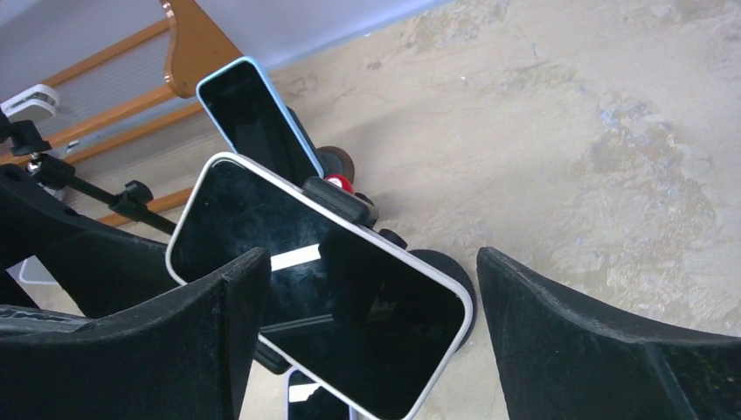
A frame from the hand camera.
Query: Which direction should the gripper move sideways to line up with the black clamp stand located at (52, 172)?
Result: left
Query: Horizontally in the photo, is the path from the black clamp stand located at (52, 172) to the phone located at (366, 318) to the right or to the left?
Result: right
Query: If the black clamp stand located at (52, 172) were pushed to the phone located at (366, 318), would it move closer to the viewer or farther from the viewer?
Result: closer
